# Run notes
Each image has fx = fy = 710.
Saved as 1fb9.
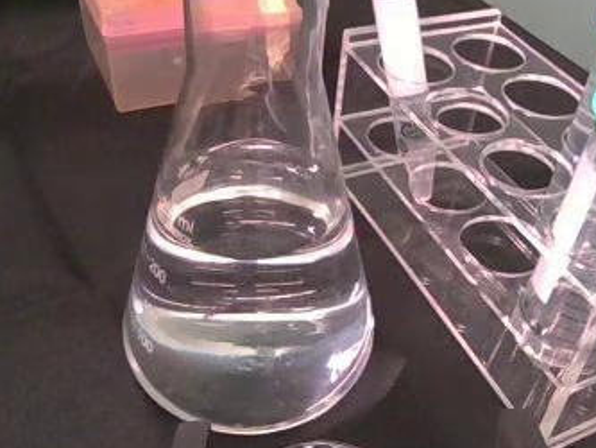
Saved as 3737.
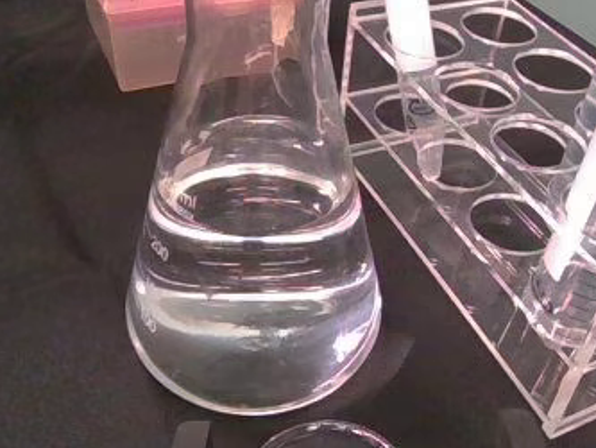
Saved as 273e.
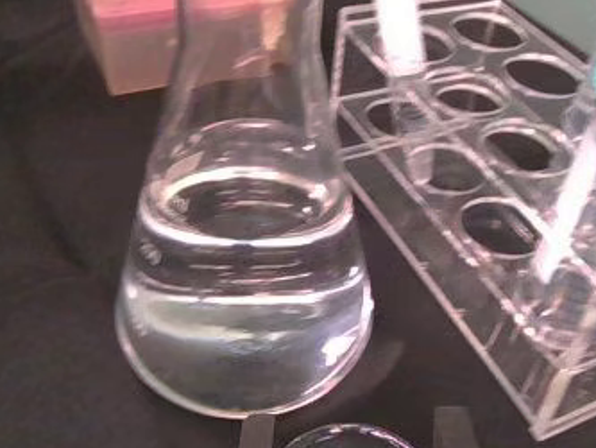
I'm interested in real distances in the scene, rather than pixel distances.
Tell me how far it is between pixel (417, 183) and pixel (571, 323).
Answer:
0.087 meters
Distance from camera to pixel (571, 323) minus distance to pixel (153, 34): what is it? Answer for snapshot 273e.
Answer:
-0.138 meters
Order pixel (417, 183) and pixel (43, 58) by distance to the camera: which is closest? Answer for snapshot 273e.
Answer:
pixel (417, 183)
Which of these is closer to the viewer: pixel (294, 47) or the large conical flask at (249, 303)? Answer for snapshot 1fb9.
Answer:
pixel (294, 47)
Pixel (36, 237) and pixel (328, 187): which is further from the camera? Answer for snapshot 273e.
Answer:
pixel (36, 237)
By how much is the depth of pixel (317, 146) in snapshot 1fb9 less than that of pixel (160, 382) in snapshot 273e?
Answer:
0.030 meters
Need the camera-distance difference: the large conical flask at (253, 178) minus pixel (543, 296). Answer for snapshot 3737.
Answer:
-0.034 meters
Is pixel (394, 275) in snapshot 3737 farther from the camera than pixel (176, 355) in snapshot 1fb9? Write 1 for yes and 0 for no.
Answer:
1
